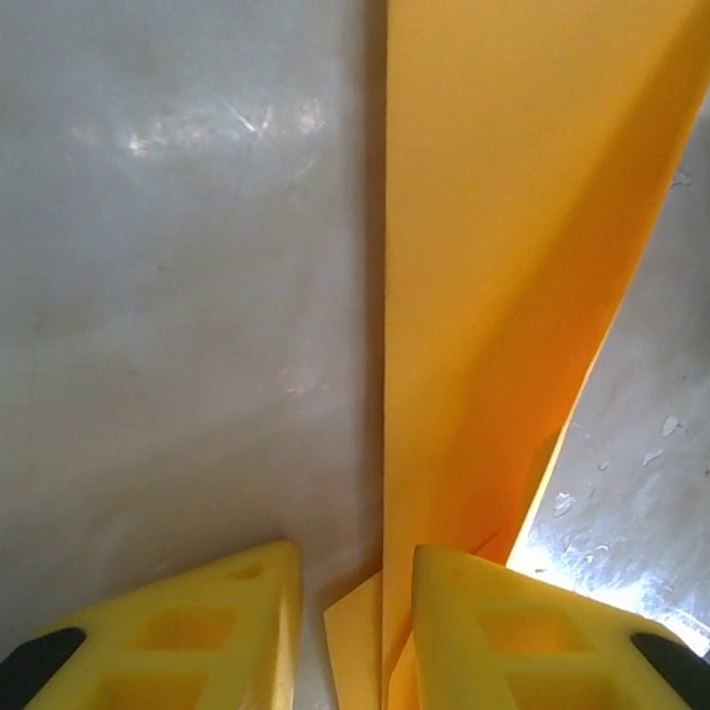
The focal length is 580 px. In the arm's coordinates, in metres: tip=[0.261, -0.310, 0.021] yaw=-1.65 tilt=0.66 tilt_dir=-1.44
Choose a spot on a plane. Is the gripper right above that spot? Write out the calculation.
Plane: pixel (511, 295)
Where the gripper would land: (333, 551)
Gap right in the image ≈ 0.036 m
Gap up in the image ≈ 0.041 m
Image right, in the arm's axes = (cos(yaw), sin(yaw)) = (cos(-1.65), sin(-1.65)) = (-0.079, -0.997)
Image up, in the arm's axes = (-sin(yaw), cos(yaw)) = (0.997, -0.079)
Move = gap right · image right + gap up · image up = 0.036 · (-0.079, -0.997) + 0.041 · (0.997, -0.079) = (0.038, -0.039) m
Target = tip + move = (0.261, -0.310) + (0.038, -0.039) = (0.299, -0.349) m
Distance to move = √(0.038² + (-0.039)²) = 0.054 m
Lined up (within 0.02 m)? 0.054 ≥ 0.02, so no
